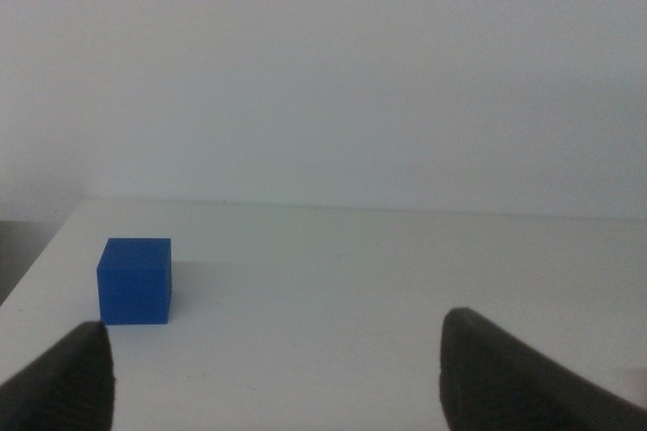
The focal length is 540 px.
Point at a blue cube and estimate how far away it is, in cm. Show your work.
Pixel: (134, 265)
Edge pixels: (134, 238), (134, 323)
Apparent size = 323 - 238 = 85 px
Real size ≈ 6.9 cm
Distance = focal length · real size / apparent size = 540 · 6.9 / 85 = 43.8 cm
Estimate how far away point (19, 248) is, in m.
0.696
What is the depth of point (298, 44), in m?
0.576
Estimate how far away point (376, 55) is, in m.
0.579
